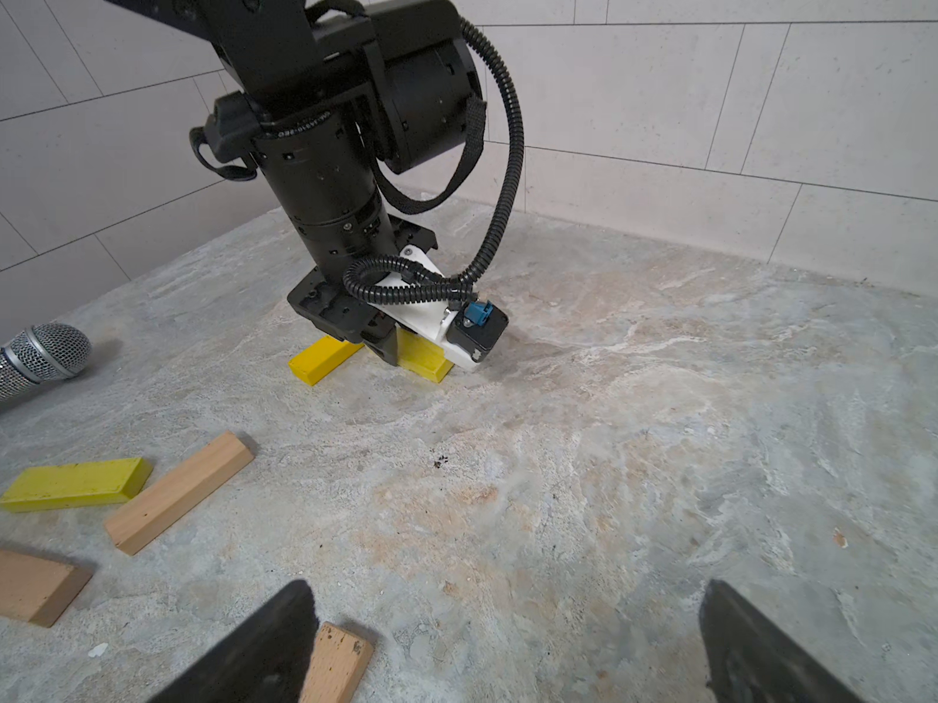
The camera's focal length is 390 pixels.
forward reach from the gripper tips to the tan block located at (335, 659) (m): 0.058
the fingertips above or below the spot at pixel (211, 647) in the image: above
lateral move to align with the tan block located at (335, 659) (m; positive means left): 0.087
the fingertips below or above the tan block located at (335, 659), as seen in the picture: above
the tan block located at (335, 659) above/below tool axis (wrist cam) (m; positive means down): 0.129
